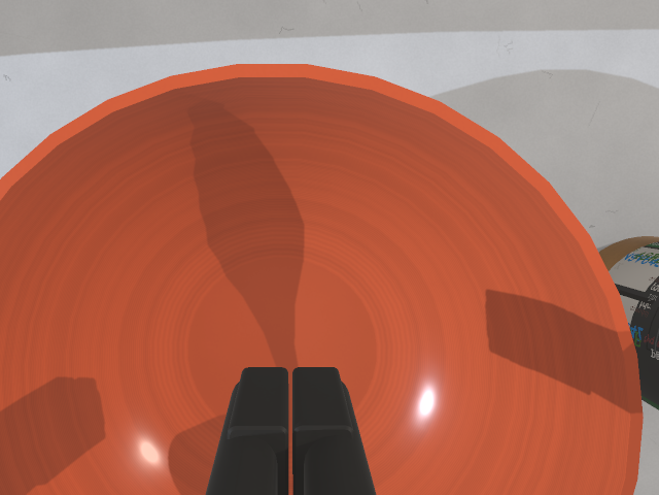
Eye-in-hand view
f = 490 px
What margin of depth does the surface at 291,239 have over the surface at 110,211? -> 0.034 m
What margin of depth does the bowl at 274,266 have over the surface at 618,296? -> 0.064 m
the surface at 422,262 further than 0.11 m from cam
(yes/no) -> yes
